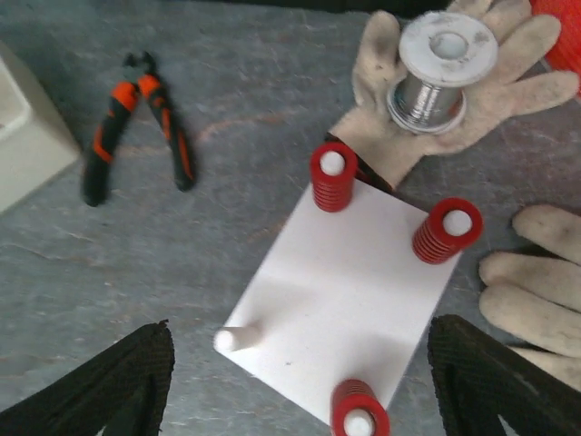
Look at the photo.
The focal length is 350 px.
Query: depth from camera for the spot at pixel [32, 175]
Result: I'd say 295 mm.
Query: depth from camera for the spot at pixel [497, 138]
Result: I'd say 280 mm.
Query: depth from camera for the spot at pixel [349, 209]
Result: I'd say 262 mm.
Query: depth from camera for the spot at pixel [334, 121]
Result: I'd say 301 mm.
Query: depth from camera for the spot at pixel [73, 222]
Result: I'd say 301 mm.
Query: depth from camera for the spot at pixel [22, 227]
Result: I'd say 305 mm.
